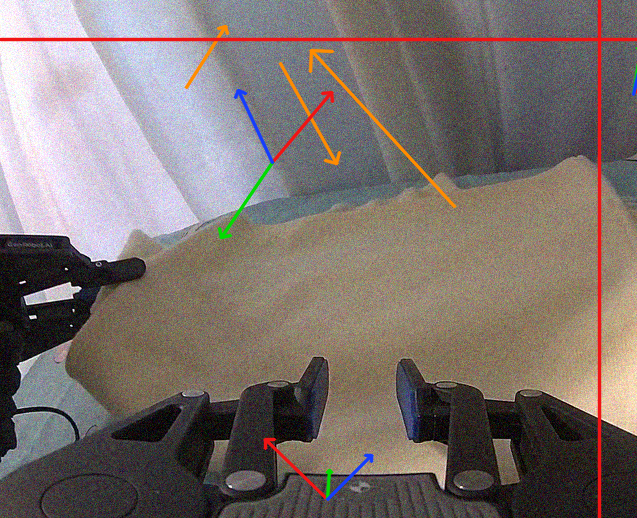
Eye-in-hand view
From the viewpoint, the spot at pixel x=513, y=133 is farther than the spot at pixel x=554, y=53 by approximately 8 centimeters.
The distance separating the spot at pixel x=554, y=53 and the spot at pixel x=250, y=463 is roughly 43 centimeters.
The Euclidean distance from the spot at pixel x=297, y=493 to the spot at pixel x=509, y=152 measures 45 centimeters.
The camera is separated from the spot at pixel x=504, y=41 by 32 centimeters.
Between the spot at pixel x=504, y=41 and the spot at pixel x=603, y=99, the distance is 13 centimeters.
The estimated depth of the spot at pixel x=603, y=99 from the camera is 31 centimeters.
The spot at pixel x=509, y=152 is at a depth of 40 centimeters.
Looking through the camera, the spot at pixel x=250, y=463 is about 6 centimeters away.
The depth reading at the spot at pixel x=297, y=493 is 5 centimeters.
